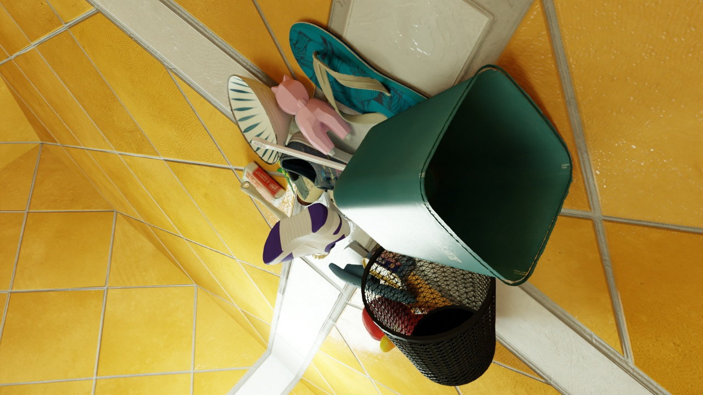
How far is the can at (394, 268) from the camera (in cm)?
104.1
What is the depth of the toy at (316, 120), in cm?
83.9
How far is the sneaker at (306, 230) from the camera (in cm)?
113.8
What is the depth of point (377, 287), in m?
1.114
